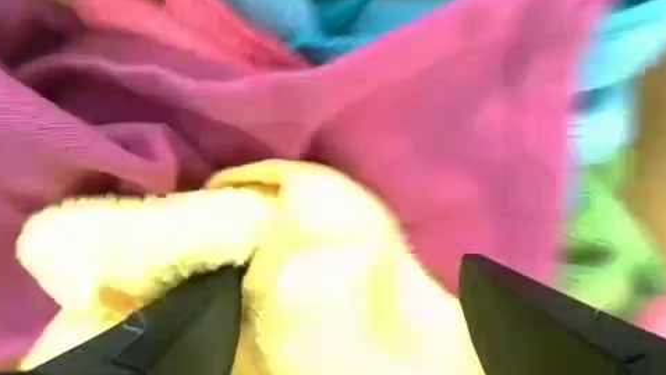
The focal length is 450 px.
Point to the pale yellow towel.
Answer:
(282,218)

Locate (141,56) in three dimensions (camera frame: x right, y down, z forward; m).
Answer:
(-0.046, -0.032, 0.108)

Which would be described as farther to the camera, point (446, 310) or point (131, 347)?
point (446, 310)

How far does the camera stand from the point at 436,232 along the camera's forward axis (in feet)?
0.397

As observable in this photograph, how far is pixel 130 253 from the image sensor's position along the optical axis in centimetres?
8.9

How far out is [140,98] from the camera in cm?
10.5

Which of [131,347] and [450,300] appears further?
[450,300]

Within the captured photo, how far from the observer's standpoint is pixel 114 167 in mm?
92

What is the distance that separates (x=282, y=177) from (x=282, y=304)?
28 mm

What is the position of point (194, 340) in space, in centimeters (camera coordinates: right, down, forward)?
(-2.2, 2.4, 6.9)

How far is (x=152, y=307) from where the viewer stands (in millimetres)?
74

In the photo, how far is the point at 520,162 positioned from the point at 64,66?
11.1cm

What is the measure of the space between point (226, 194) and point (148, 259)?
0.021 m

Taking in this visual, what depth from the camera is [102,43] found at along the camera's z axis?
0.364ft

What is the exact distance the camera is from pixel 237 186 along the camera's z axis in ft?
0.338

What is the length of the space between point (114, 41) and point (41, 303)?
0.231ft

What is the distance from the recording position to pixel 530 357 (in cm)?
7.9

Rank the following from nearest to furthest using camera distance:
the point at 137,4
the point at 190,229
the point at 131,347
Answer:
the point at 131,347
the point at 190,229
the point at 137,4
